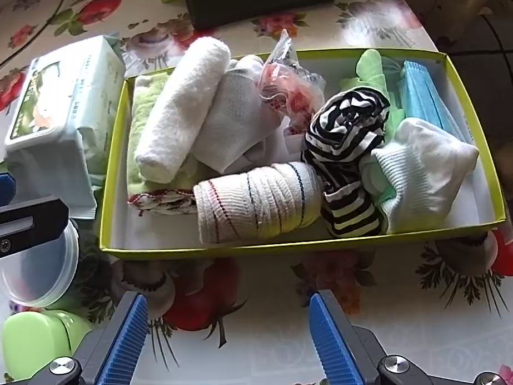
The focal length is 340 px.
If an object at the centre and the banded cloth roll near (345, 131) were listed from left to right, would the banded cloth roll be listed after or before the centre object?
after

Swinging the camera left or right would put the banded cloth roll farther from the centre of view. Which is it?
left

